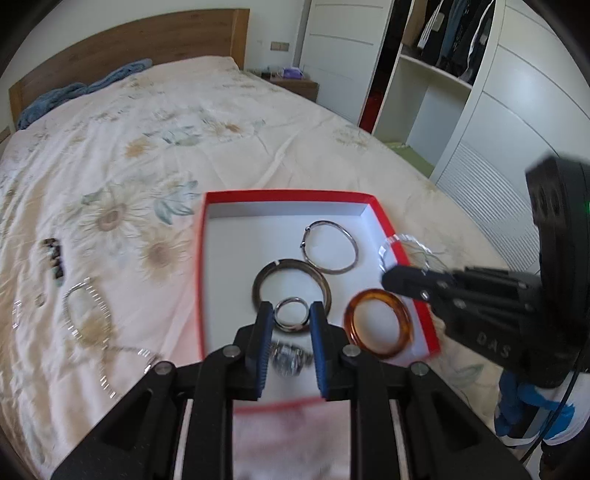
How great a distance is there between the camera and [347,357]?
0.246 ft

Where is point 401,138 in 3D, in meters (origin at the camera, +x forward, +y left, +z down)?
(1.505, -0.872, -0.876)

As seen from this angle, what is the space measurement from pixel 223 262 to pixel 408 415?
8.04 inches

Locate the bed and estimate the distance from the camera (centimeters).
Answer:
(258, 121), 44.6 centimeters

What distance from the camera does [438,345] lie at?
16.8 centimetres

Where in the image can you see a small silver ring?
(291, 315)

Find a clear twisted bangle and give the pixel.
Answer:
(405,251)

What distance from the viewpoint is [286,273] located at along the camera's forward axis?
0.747ft

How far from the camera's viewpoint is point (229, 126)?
41.4 cm

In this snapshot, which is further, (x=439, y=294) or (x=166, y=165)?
(x=166, y=165)

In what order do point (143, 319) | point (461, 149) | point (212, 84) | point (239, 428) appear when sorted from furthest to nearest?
point (461, 149) → point (212, 84) → point (143, 319) → point (239, 428)

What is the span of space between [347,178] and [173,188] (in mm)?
255

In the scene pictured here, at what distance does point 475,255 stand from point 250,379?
14.62 inches

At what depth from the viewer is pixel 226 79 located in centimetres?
78.9

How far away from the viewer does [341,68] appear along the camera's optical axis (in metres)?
1.179

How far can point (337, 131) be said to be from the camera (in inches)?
17.63

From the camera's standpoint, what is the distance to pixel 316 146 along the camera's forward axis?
1.237 feet

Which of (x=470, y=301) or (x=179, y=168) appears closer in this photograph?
(x=470, y=301)

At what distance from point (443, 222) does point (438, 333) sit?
0.188 m

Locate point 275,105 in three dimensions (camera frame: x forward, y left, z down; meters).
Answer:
(0.542, 0.046, -0.398)
